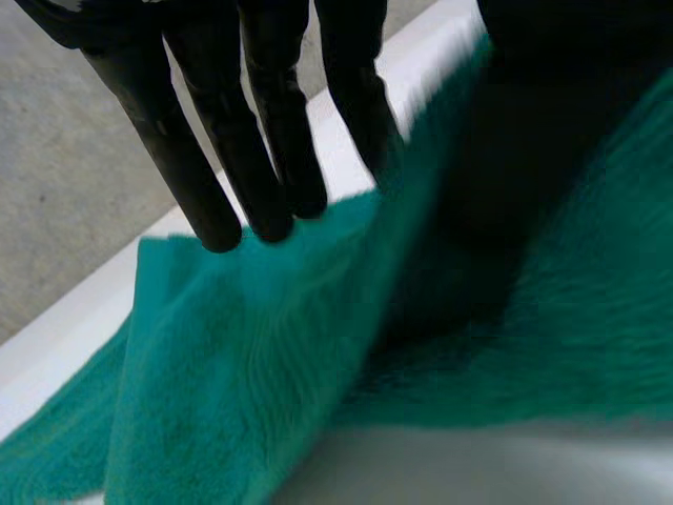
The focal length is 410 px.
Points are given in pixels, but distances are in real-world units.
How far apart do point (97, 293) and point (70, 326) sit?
5.2cm

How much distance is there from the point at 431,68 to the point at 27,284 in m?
0.509

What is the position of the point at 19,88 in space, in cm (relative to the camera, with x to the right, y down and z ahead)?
(-34.8, -18.3, 44.8)

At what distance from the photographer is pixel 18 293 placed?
47.6cm

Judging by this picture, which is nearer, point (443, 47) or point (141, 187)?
point (443, 47)

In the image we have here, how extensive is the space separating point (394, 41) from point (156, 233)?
0.459 meters

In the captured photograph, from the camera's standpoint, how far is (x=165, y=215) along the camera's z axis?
1.785 feet

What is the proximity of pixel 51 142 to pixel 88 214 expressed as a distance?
0.292ft

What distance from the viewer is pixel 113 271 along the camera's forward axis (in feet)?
1.537

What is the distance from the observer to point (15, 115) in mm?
449

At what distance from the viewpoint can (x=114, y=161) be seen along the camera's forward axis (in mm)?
509

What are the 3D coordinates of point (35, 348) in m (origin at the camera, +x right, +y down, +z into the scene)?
(-0.294, 0.090, 0.398)

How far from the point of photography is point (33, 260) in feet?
1.570

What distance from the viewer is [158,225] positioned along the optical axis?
528 mm

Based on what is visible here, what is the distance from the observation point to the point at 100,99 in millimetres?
491
